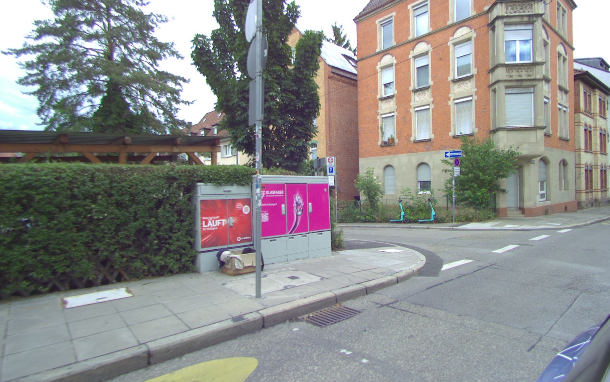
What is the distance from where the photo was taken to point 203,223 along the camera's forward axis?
5.87 m

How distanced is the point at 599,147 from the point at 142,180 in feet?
118

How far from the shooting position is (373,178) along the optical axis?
19400 mm

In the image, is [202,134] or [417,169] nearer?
[202,134]

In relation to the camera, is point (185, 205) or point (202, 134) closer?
point (185, 205)

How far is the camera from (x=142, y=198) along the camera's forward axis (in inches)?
208

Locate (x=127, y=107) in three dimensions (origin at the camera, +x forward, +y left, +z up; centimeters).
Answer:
(2401, 1296, 585)

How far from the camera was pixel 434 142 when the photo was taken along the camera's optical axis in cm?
2045

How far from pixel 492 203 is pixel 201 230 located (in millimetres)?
15887

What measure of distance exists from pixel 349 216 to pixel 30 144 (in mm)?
17375

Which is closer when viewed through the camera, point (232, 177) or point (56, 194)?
point (56, 194)

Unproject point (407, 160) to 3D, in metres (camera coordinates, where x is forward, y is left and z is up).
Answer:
(21.85, -6.74, 1.93)

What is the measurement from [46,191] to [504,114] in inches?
752

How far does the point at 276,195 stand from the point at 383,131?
18.1m

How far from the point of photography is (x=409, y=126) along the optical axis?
21611 millimetres

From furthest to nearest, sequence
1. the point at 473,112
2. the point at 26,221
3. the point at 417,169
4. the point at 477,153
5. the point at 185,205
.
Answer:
the point at 417,169 → the point at 473,112 → the point at 477,153 → the point at 185,205 → the point at 26,221

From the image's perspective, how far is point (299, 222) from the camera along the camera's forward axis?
712cm

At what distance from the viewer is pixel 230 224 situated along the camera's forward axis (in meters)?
6.24

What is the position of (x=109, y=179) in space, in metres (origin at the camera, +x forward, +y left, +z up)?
(5.00, 2.96, 0.16)

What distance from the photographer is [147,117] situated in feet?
79.1

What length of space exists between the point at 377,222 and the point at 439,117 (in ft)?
25.3

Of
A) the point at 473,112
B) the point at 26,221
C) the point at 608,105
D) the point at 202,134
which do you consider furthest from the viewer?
the point at 608,105

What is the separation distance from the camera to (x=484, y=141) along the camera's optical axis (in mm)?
16813
